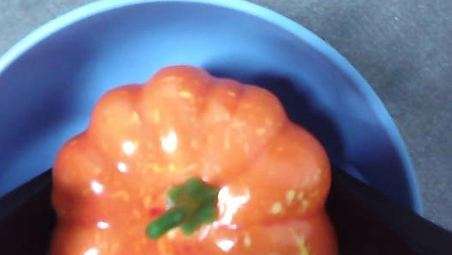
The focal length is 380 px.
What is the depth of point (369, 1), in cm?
16.4
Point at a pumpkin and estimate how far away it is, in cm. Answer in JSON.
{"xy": [193, 202], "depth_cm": 9.0}
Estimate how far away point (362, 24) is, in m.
0.16
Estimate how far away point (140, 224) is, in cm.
9.6
